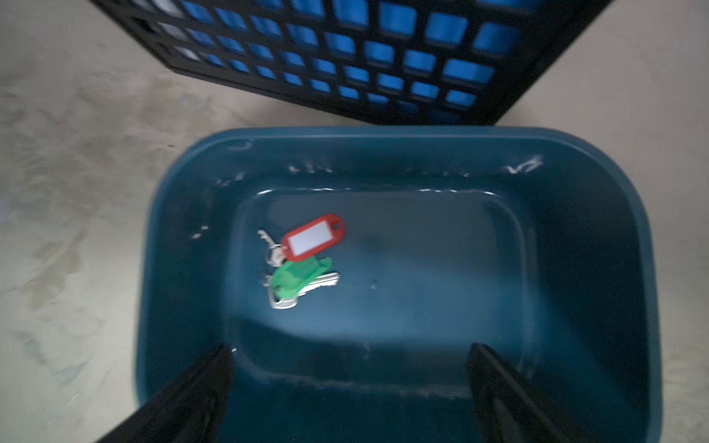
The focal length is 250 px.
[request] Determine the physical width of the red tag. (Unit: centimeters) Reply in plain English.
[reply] The width of the red tag is 2.2 cm.
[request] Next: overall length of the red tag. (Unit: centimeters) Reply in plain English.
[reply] Based on the photo, the length of the red tag is estimated at 4.9 cm.
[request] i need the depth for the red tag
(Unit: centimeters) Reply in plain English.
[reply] From the lens, the red tag is about 18.6 cm away.
